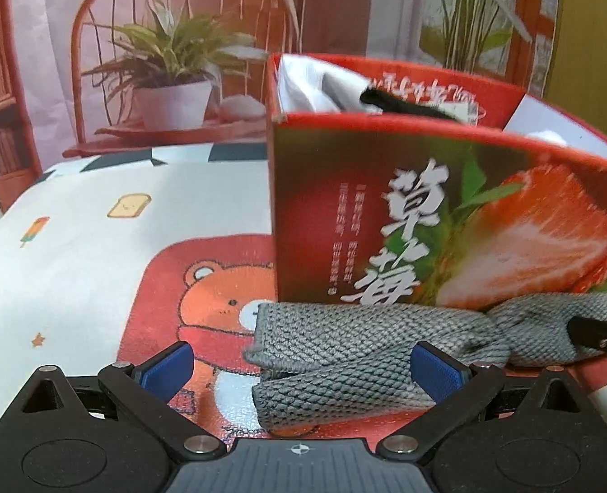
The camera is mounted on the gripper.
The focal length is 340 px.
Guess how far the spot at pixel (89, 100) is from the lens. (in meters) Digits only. 0.489
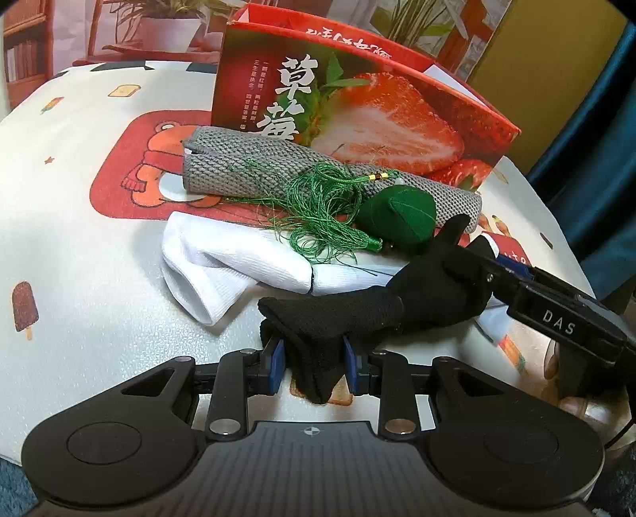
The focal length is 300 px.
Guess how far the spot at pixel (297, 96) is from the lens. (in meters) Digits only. 0.208
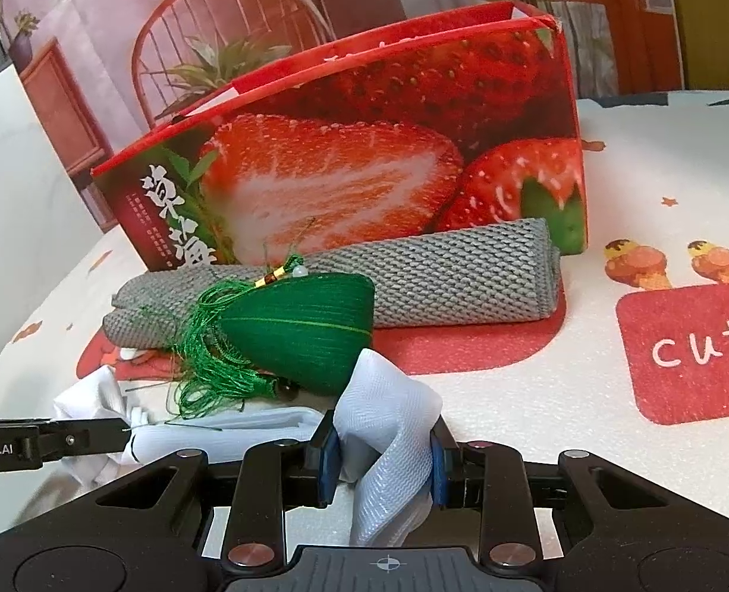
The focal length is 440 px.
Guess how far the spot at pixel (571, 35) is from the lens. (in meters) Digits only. 0.490
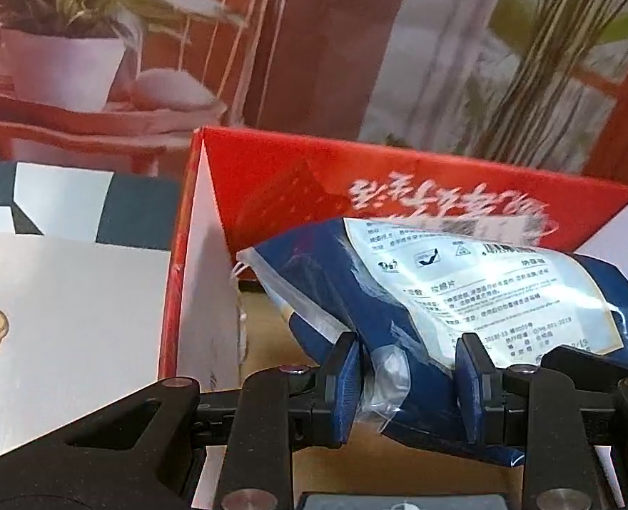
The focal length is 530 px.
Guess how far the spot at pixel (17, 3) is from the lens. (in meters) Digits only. 0.427
